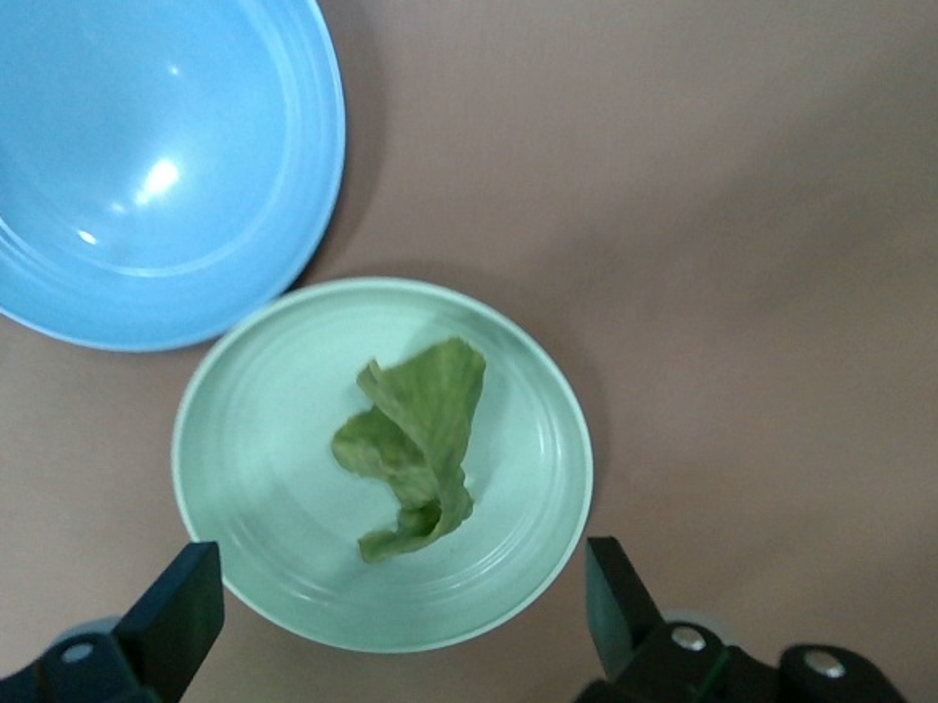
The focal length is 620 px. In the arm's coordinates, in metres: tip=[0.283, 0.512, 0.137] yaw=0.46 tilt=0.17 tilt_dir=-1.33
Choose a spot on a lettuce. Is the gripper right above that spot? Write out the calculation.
Lettuce: pixel (411, 449)
Spot straight below the gripper: (425, 405)
Gap right in the picture ≈ -0.007 m
Gap up in the picture ≈ -0.023 m
Picture right, in the arm's axes = (cos(yaw), sin(yaw)) = (cos(0.46), sin(0.46)) = (0.896, 0.444)
Picture up, in the arm's axes = (-sin(yaw), cos(yaw)) = (-0.444, 0.896)
Move = gap right * picture right + gap up * picture up = -0.007 * (0.896, 0.444) + (-0.023) * (-0.444, 0.896) = (0.004, -0.024) m
Goal = tip + move = (0.283, 0.512) + (0.004, -0.024) = (0.287, 0.488) m
Length of the move = sqrt(0.004^2 + (-0.024)^2) = 0.024 m
Lined up (within 0.02 m)? 0.024 >= 0.02, so no
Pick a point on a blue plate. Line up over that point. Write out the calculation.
Blue plate: pixel (123, 128)
Spot straight below the gripper: (425, 405)
Gap right in the picture ≈ -0.126 m
Gap up in the picture ≈ 0.110 m
Picture right, in the arm's axes = (cos(yaw), sin(yaw)) = (cos(0.46), sin(0.46)) = (0.896, 0.444)
Picture up, in the arm's axes = (-sin(yaw), cos(yaw)) = (-0.444, 0.896)
Move = gap right * picture right + gap up * picture up = -0.126 * (0.896, 0.444) + 0.110 * (-0.444, 0.896) = (-0.162, 0.043) m
Goal = tip + move = (0.283, 0.512) + (-0.162, 0.043) = (0.121, 0.555) m
Length of the move = sqrt((-0.162)^2 + 0.043^2) = 0.168 m
Lined up before the move (within 0.02 m)? 0.168 >= 0.02, so no
